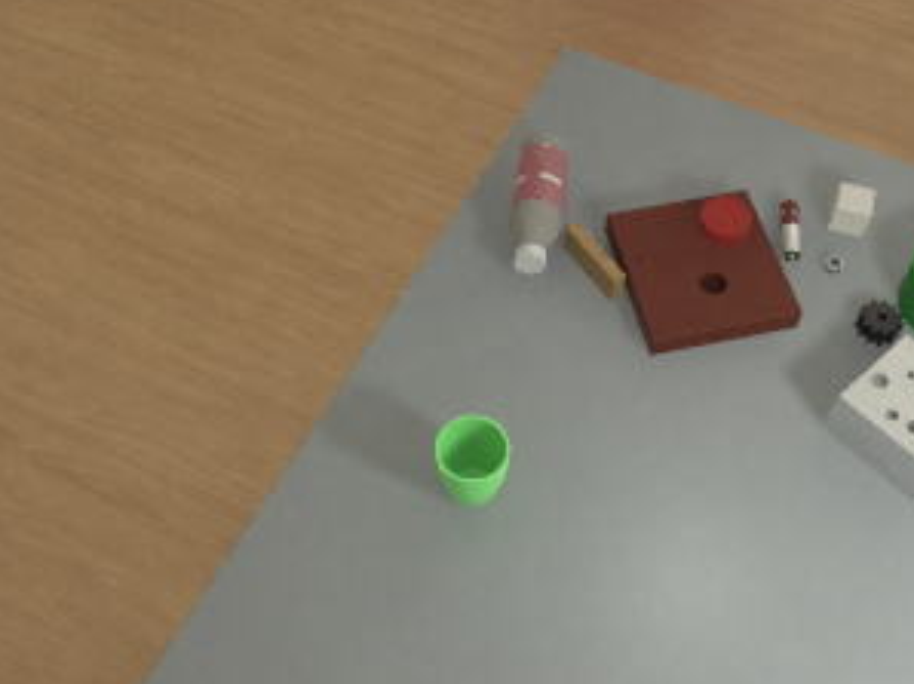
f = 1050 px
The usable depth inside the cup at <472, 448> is 69 millimeters.
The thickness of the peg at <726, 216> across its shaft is 49 millimeters.
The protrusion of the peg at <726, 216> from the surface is 15 millimeters.
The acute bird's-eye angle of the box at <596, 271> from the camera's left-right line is 58°.
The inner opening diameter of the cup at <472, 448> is 56 millimeters.
